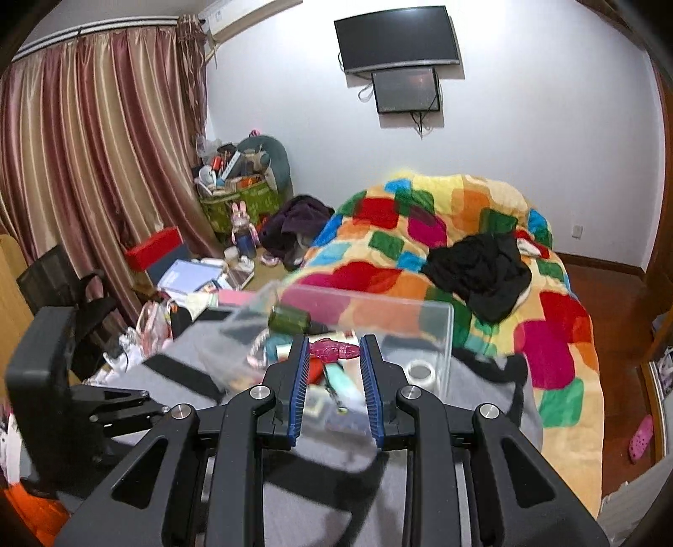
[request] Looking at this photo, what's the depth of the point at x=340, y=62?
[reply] about 1.272m
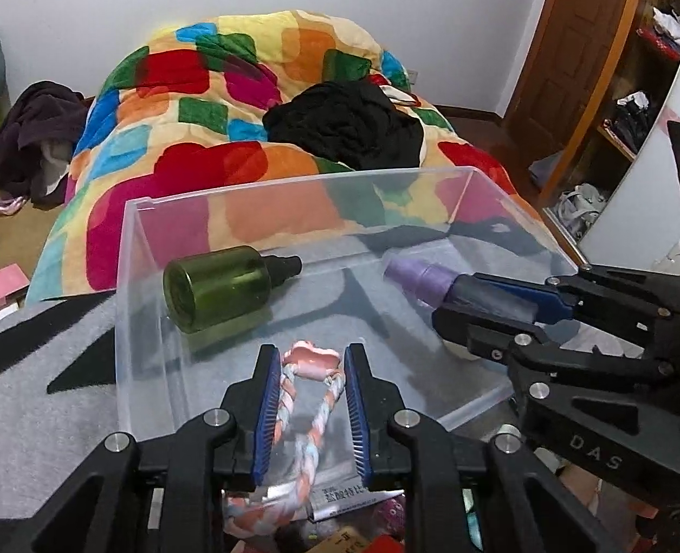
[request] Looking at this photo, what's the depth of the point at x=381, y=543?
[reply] about 0.103m
